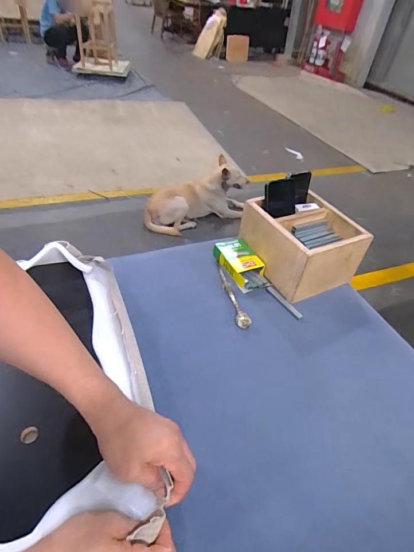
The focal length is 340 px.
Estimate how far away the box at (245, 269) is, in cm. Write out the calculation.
Edges: (222, 241), (261, 288)
Real size: about 14.1 cm
Apparent size = sqrt((261 - 222)^2 + (288 - 241)^2) = 61 px
Depth = focal length * real size / apparent size = 340 * 14.1 / 61 = 78.6 cm
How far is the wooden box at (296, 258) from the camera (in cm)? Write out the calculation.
Edges: (244, 204), (349, 281)
Real size: about 30.3 cm
Apparent size = sqrt((349 - 244)^2 + (281 - 204)^2) = 130 px
Depth = focal length * real size / apparent size = 340 * 30.3 / 130 = 79.2 cm
